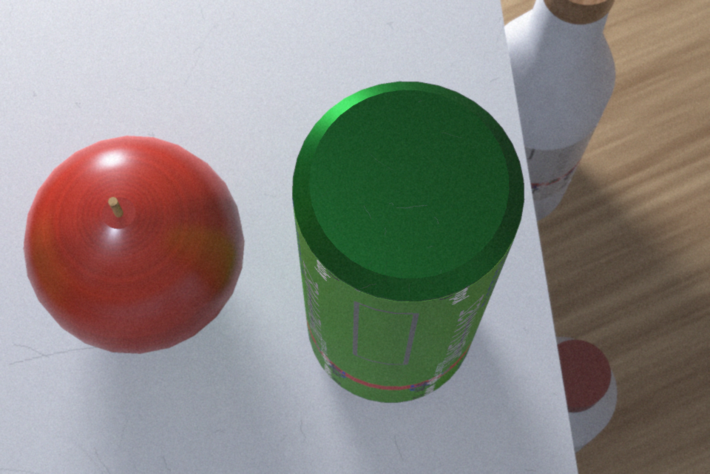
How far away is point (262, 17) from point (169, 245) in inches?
4.62

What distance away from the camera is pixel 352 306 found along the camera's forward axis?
30.9 cm

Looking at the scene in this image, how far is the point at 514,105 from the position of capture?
1.466ft

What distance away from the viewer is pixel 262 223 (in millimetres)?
434

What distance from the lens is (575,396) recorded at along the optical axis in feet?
1.863

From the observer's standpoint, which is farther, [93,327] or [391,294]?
[93,327]

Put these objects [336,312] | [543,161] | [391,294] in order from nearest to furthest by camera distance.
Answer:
[391,294], [336,312], [543,161]

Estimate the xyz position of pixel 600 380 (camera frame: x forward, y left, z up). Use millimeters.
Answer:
(570, -106, -62)

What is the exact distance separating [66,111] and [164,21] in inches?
1.81

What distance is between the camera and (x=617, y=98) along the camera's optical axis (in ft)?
2.458

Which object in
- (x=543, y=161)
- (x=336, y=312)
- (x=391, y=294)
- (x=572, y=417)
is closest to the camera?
(x=391, y=294)

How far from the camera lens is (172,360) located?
16.52 inches

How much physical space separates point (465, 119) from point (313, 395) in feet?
0.474

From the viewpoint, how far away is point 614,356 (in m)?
0.704

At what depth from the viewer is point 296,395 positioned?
0.416 meters

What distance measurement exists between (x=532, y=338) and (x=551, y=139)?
7.88 inches

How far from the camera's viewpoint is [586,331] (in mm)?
708

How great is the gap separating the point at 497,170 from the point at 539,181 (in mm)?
367

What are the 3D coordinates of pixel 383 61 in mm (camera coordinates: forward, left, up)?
(451, -10, 60)

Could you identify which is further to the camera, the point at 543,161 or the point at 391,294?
the point at 543,161

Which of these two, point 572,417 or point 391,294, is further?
point 572,417

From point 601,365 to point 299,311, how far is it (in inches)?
7.71

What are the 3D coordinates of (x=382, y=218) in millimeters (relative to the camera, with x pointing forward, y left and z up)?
(293, -6, 4)
